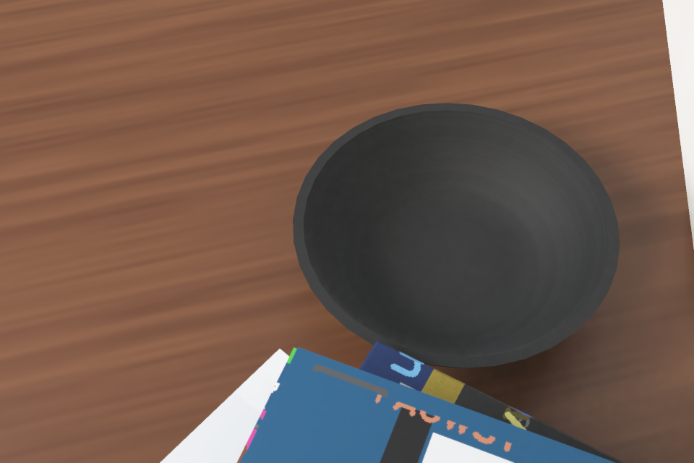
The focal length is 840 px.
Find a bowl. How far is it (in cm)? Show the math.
Pixel: (456, 234)
Opposite edges: (304, 181), (609, 288)
Size in the image = sqrt((609 - 304)^2 + (288 - 181)^2) = 323 px
Real size: about 8.9 cm
Distance = focal length * real size / size in the image = 840 * 8.9 / 323 = 23.1 cm
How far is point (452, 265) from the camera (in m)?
0.25
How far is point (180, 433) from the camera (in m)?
0.22
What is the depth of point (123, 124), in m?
0.29
